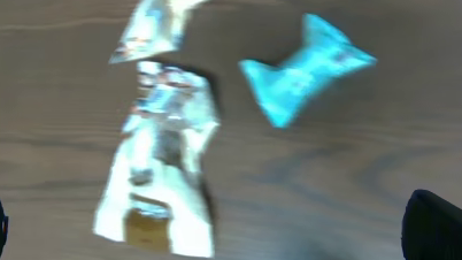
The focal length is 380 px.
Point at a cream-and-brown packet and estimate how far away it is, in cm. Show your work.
Pixel: (151, 215)
Endpoints: (150, 248), (194, 74)
Size in pixels = sqrt((194 - 150)**2 + (248 - 74)**2) = 179 px
Physical size ~ 20.4 cm
Depth = focal length * physical size / size in pixels = 380 * 20.4 / 179 = 43.3 cm
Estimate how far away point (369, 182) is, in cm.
38.3
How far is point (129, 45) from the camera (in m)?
0.512
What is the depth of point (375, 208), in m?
0.374
